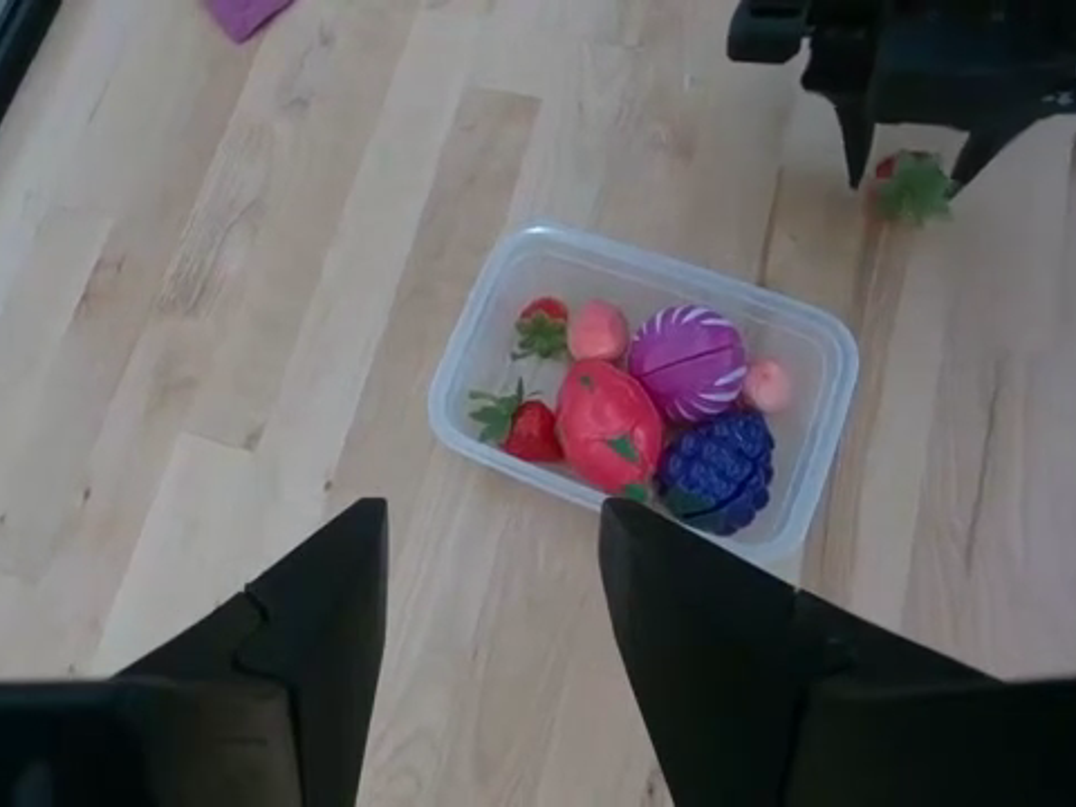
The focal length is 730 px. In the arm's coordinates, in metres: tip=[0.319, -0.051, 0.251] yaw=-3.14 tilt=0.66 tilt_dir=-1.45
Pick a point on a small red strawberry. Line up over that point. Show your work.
Small red strawberry: pixel (908, 193)
Where the gripper would land: (506, 605)
Gap right in the image ≈ 0.221 m
Gap up in the image ≈ 0.211 m
Image right, in the arm's axes = (cos(yaw), sin(yaw)) = (cos(-3.14), sin(-3.14)) = (-1.000, -0.002)
Image up, in the arm's axes = (-sin(yaw), cos(yaw)) = (0.002, -1.000)
Move = gap right × image right + gap up × image up = 0.221 × (-1.000, -0.002) + 0.211 × (0.002, -1.000) = (-0.221, -0.211) m
Goal = tip + move = (0.319, -0.051) + (-0.221, -0.211) = (0.098, -0.262) m
Distance to move = √((-0.221)² + (-0.211)²) = 0.306 m
Already lined up (within 0.02 m)? 0.306 ≥ 0.02, so no
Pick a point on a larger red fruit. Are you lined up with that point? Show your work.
Larger red fruit: pixel (610, 422)
Where the gripper would land: (506, 605)
Gap right in the image ≈ 0.048 m
Gap up in the image ≈ 0.076 m
Image right, in the arm's axes = (cos(yaw), sin(yaw)) = (cos(-3.14), sin(-3.14)) = (-1.000, -0.002)
Image up, in the arm's axes = (-sin(yaw), cos(yaw)) = (0.002, -1.000)
Move = gap right × image right + gap up × image up = 0.048 × (-1.000, -0.002) + 0.076 × (0.002, -1.000) = (-0.048, -0.076) m
Goal = tip + move = (0.319, -0.051) + (-0.048, -0.076) = (0.271, -0.127) m
Distance to move = √((-0.048)² + (-0.076)²) = 0.090 m
Lined up (within 0.02 m)? 0.090 ≥ 0.02, so no
